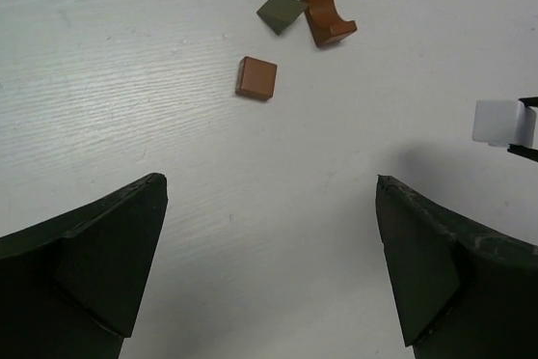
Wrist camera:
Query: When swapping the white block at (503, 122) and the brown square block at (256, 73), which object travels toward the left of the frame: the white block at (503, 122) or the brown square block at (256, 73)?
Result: The white block.
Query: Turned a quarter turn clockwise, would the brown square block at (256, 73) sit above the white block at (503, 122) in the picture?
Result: Yes.
